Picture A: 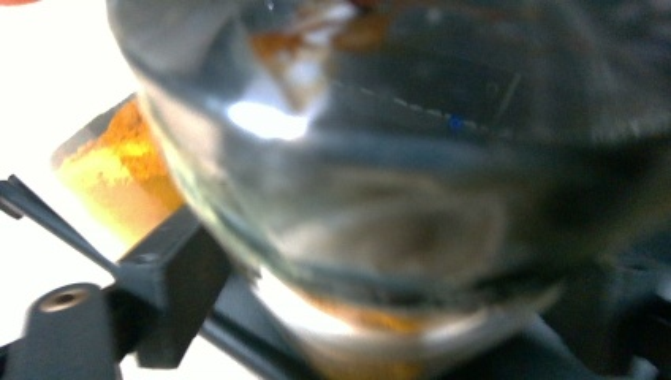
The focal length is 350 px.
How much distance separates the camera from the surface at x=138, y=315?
Approximately 7 cm.

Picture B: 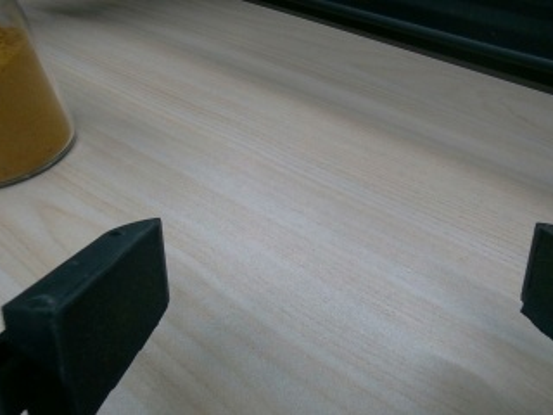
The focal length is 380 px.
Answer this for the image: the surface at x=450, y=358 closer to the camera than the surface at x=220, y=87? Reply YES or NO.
YES

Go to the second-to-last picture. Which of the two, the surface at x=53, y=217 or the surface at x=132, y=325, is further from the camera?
That would be the surface at x=53, y=217.

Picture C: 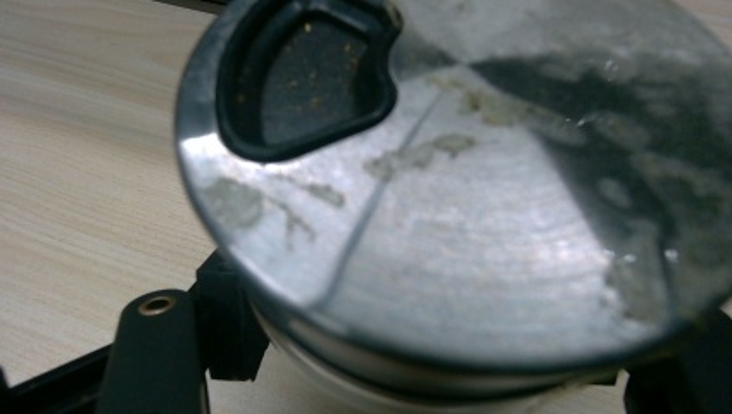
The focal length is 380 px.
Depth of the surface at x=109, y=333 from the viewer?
Close to 16 cm.

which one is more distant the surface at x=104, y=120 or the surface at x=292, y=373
It would be the surface at x=104, y=120.

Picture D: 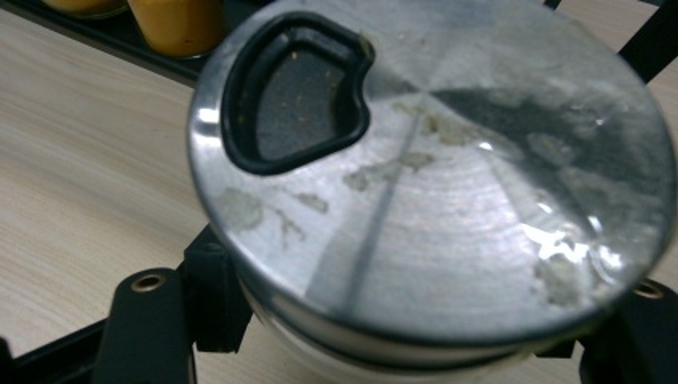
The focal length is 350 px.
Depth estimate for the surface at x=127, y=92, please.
The surface at x=127, y=92 sits about 27 cm away.

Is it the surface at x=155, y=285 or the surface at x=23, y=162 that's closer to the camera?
The surface at x=155, y=285.

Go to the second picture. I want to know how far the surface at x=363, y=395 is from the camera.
Around 11 cm.

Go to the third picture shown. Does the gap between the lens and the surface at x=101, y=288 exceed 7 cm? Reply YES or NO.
YES

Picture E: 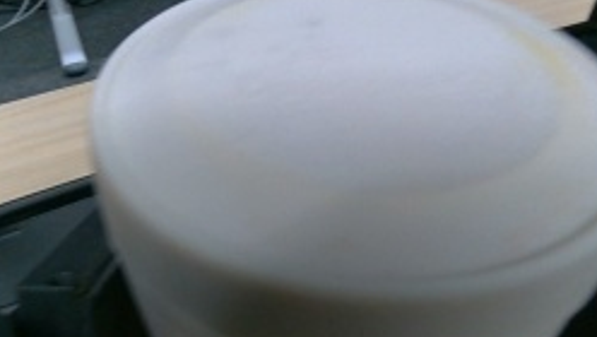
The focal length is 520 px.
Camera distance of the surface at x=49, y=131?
Estimated at 32 cm.

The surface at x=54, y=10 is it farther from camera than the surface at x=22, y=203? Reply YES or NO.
YES

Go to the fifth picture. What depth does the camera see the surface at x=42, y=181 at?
Looks like 28 cm.

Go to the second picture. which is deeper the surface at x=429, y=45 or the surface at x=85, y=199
It's the surface at x=429, y=45.

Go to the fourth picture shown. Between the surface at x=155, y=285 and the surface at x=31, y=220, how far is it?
The distance is about 20 cm.

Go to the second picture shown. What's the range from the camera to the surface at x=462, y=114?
22 cm, roughly.

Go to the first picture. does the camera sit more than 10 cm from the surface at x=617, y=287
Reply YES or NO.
NO

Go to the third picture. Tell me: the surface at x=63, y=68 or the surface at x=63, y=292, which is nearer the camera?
Pretty sure it's the surface at x=63, y=292.

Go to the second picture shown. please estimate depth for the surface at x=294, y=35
30 cm or so.

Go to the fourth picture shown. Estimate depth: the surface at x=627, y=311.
It's 7 cm away.

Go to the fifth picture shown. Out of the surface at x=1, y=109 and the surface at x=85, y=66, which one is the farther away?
The surface at x=85, y=66 is farther.

